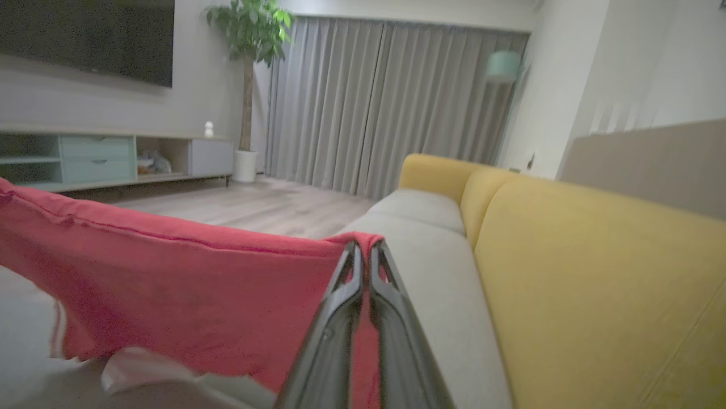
distance camera the tall potted plant
Measure in m.
2.7
Given the low media cabinet and the floor lamp, return the one farther from the camera.
floor lamp
Which is at less depth: the wall-mounted television or the yellow sofa?
yellow sofa
Judging by the image, how wide do you think the floor lamp is, in m?
0.3
